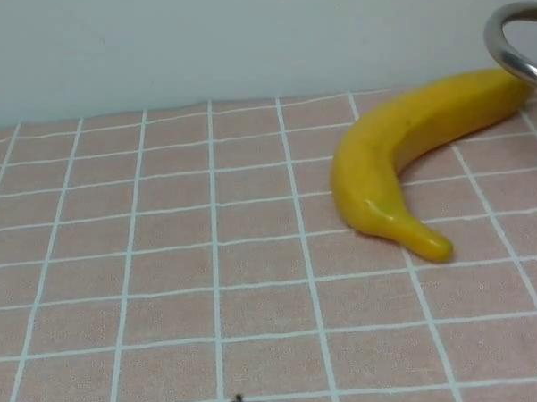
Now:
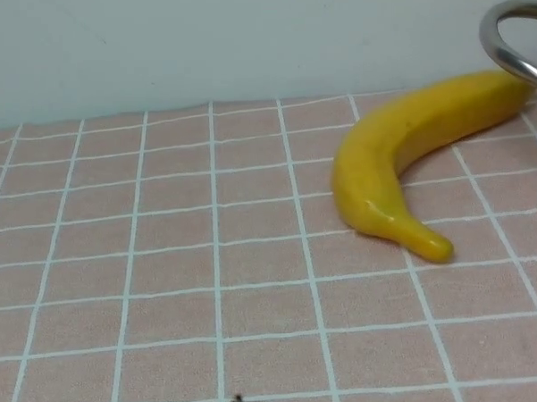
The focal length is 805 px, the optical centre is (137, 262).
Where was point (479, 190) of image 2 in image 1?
[479, 189]
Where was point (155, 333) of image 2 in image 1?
[154, 333]
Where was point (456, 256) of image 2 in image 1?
[455, 256]
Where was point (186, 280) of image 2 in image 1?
[185, 279]
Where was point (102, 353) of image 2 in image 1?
[100, 353]
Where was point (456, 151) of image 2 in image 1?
[455, 150]
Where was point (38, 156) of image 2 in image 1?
[37, 156]
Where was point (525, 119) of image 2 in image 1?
[525, 117]
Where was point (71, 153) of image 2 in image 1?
[69, 152]
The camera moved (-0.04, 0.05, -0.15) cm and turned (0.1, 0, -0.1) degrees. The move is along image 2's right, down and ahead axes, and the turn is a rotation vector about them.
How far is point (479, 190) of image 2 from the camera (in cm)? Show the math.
Same point in image 1: (479, 189)
Lens distortion: small
Without the rotation = (479, 189) rotated by (-0.1, 0, 0.1) degrees = (479, 191)
Disparity in y = 191 - 190 = 1 px, too small to triangulate
Estimated depth ≈ 41.8 cm
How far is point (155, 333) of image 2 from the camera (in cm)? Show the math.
Same point in image 1: (154, 333)
Lens distortion: small
Without the rotation = (154, 333) rotated by (-0.1, 0, 0.1) degrees = (154, 334)
Disparity in x = 154 - 155 = -1 px, too small to triangulate
Estimated depth ≈ 37.0 cm
